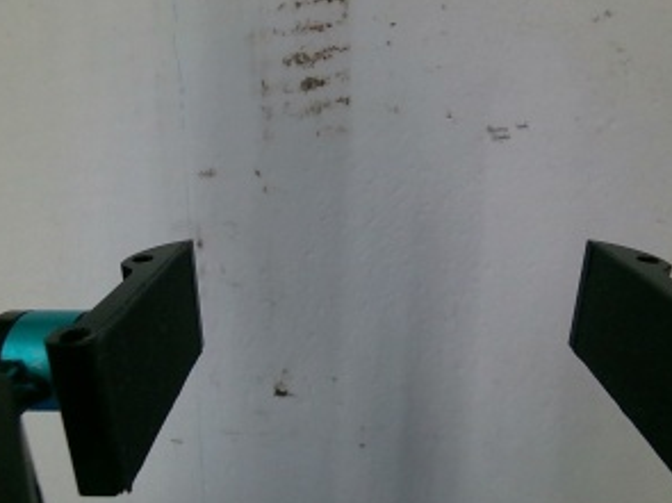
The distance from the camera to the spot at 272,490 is 227 millimetres.
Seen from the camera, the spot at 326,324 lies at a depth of 217 millimetres.
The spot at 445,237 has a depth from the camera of 205 millimetres.
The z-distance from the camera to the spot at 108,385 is 67 millimetres.
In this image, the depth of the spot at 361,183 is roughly 210 millimetres.
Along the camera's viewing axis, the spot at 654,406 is 81 millimetres out.
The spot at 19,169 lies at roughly 241 millimetres from the camera.
